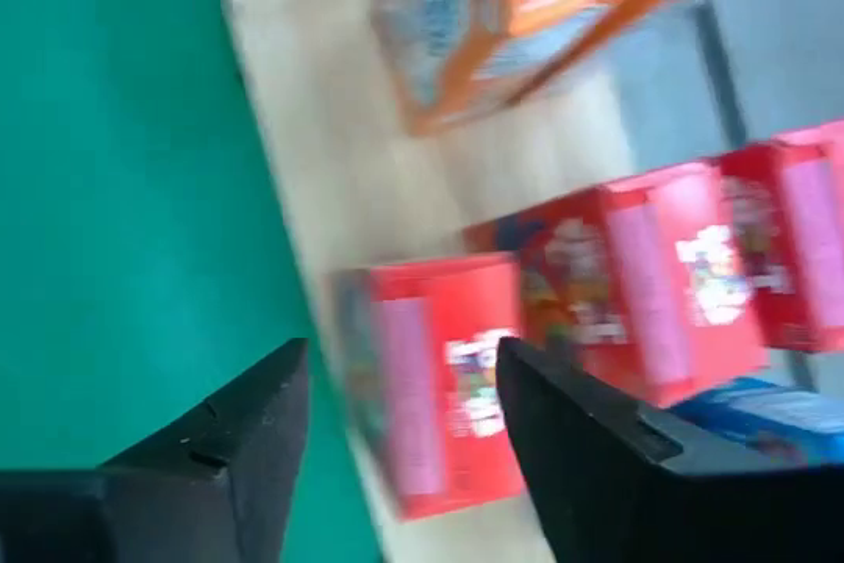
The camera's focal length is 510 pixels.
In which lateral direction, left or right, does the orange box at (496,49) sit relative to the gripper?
Right.

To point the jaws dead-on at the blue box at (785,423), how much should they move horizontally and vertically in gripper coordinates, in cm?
14.0cm right, then 5.6cm down.

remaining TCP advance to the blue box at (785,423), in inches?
2.2in.

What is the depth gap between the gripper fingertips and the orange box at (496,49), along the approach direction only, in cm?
8.4cm.

